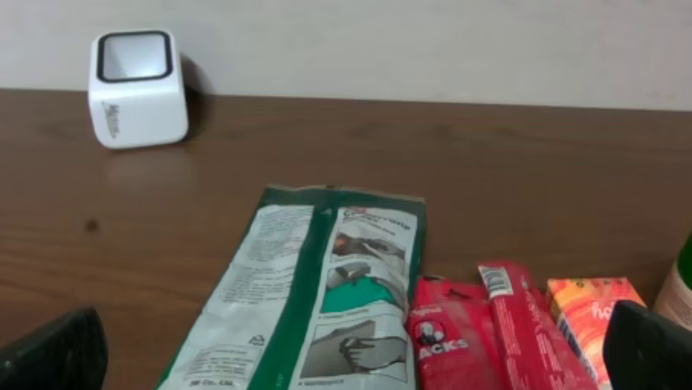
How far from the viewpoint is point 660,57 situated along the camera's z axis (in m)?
0.581

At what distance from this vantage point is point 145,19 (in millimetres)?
567

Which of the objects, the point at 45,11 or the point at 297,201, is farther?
the point at 45,11

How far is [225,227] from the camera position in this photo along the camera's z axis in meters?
0.399

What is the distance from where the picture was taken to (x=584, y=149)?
0.526 meters

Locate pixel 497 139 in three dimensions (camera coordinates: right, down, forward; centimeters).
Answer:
(16.5, -6.0, 53.6)

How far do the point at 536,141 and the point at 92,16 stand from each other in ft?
1.729

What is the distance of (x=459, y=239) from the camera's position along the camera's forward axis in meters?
0.393

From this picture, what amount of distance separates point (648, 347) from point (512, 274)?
0.236 meters

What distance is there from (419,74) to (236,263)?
361 millimetres

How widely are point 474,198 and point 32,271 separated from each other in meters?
0.352

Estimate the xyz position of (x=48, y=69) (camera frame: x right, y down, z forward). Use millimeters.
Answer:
(-370, -156, 605)

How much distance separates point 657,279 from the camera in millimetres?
363

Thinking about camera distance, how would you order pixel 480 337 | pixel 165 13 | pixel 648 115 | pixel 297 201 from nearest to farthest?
pixel 480 337 < pixel 297 201 < pixel 165 13 < pixel 648 115

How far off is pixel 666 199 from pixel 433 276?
256mm

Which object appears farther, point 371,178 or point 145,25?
point 145,25

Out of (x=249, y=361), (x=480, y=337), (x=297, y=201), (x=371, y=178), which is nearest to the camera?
(x=249, y=361)

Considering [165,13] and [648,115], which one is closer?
[165,13]

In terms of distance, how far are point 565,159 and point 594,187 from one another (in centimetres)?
5.2

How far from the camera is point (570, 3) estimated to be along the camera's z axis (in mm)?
548

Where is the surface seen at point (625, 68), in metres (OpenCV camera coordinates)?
(0.340, -0.154, 0.589)

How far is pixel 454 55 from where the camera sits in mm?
584

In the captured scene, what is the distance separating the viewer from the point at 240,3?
0.555 meters
